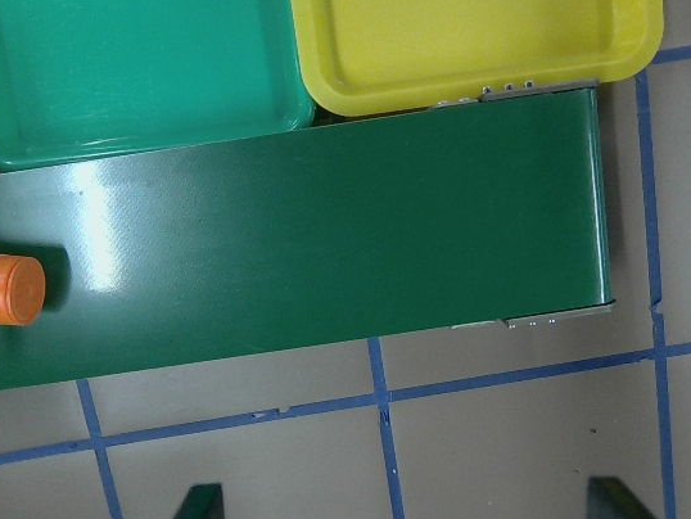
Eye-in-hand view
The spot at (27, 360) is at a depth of 424 mm.
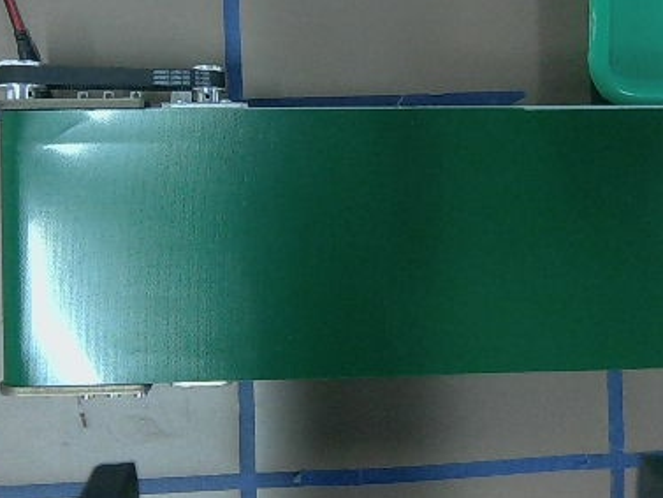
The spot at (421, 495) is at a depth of 544 mm.
